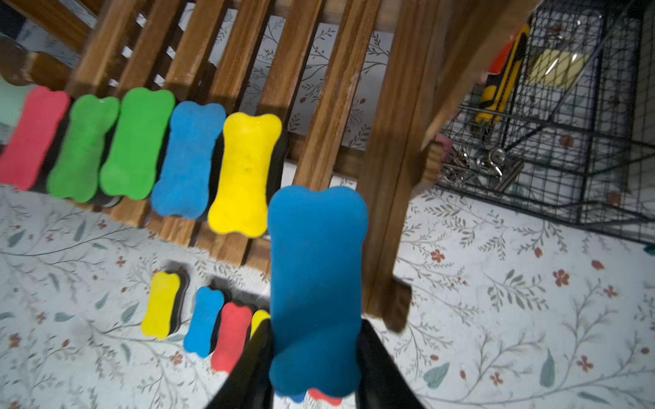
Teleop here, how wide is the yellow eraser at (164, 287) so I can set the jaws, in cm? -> 3.3 cm
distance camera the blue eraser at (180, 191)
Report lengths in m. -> 0.142 m
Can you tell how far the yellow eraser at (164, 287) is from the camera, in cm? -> 28.8 cm
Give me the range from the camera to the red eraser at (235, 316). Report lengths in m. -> 0.271 m
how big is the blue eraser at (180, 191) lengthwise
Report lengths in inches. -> 2.7 in
